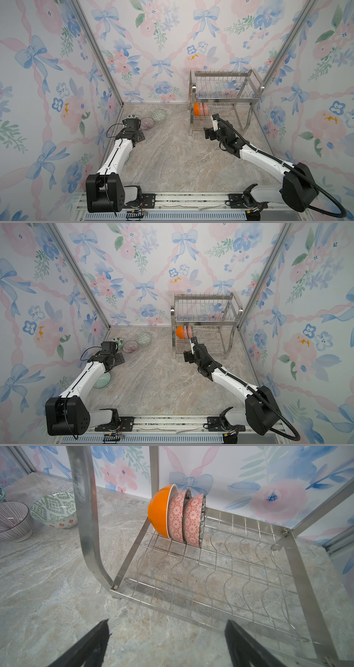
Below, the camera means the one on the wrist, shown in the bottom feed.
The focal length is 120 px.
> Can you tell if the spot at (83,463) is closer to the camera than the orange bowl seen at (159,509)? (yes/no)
Yes
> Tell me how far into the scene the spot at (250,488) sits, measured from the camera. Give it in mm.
~373 mm
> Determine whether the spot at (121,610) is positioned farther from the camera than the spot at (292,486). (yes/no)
No
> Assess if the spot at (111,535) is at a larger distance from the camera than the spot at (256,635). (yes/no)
Yes
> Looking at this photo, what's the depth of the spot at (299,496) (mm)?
~354 mm
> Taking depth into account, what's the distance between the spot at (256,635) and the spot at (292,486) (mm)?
~381 mm
